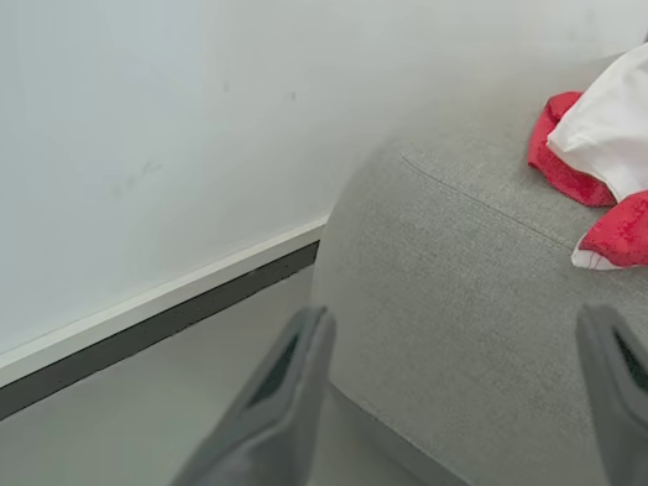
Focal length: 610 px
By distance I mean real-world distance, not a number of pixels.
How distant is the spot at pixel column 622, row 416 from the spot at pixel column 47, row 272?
~23.1 inches
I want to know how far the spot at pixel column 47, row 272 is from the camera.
That's 23.1 inches.
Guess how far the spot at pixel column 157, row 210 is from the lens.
Somewhere near 25.4 inches.
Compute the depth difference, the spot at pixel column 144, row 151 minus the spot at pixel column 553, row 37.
My estimate is -19.7 inches.
